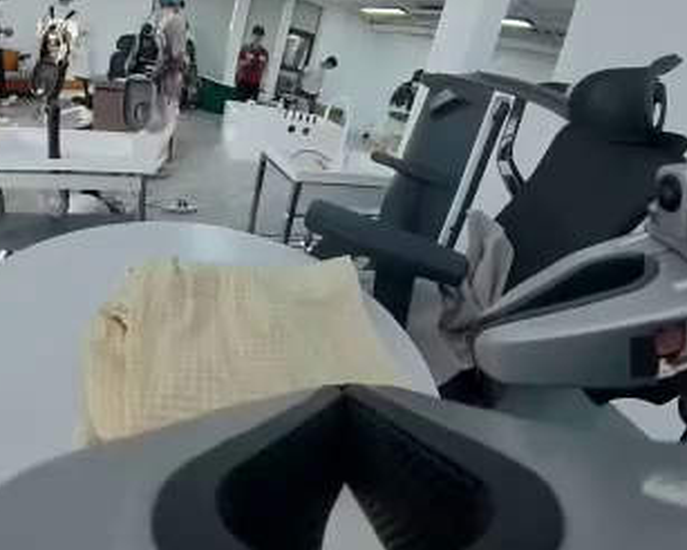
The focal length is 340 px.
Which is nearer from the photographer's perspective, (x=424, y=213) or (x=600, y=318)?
(x=600, y=318)

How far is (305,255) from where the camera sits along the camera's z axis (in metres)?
0.488

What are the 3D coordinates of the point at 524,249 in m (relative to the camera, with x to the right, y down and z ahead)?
(0.377, -0.046, 0.660)

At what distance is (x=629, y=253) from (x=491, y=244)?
1.924ft

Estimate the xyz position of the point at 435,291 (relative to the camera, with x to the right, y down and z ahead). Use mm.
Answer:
(187, 36, 683)

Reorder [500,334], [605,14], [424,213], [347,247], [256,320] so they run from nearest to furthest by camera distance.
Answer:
[500,334] → [256,320] → [347,247] → [424,213] → [605,14]

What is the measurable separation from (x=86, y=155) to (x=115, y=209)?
0.616m

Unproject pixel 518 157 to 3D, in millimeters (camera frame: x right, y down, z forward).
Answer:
(507, -326, 875)

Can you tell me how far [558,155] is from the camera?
72.4cm

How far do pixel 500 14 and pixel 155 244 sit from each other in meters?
1.817

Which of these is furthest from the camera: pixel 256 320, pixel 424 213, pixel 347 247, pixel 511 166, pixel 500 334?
pixel 424 213

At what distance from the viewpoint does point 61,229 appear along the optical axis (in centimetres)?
113.2

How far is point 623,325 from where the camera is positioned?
0.330 ft

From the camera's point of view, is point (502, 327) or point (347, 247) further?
point (347, 247)

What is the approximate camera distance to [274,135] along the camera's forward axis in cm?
368.9

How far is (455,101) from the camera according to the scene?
3.171 feet

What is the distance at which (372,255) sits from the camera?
442mm

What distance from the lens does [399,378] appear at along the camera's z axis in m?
0.330

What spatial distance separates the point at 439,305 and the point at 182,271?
50.3 centimetres

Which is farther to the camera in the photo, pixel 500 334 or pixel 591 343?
pixel 500 334

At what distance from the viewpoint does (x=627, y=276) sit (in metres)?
0.141

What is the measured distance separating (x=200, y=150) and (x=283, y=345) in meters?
3.893

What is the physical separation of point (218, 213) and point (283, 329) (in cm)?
240.9
